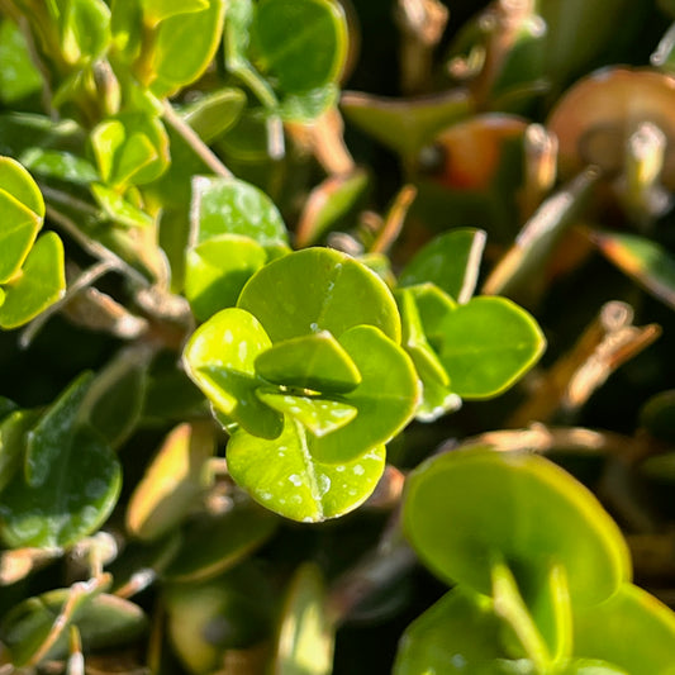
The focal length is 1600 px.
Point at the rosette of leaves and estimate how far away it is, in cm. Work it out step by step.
Pixel: (308, 383)
Edges: (308, 248), (308, 519)
Apparent span = 519 − 248 = 271 px
Physical span ≈ 2.8 cm
Depth = focal length × physical span ÷ apparent span = 1600 × 2.8 ÷ 271 = 16.5 cm
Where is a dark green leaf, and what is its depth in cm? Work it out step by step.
Pixel: (309, 364)
Edges: (256, 359), (357, 370)
Apparent span = √((357 − 256)² + (370 − 359)²) = 102 px
Physical span ≈ 1.0 cm
Depth = focal length × physical span ÷ apparent span = 1600 × 1.0 ÷ 102 = 15.7 cm
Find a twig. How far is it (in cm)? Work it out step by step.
Pixel: (194, 141)
Edges: (162, 101), (228, 177)
Apparent span = √((228 − 162)² + (177 − 101)²) = 101 px
Physical span ≈ 1.2 cm
Depth = focal length × physical span ÷ apparent span = 1600 × 1.2 ÷ 101 = 19.0 cm
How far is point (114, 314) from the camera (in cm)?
19.2
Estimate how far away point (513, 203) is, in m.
0.23
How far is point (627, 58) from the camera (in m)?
0.24
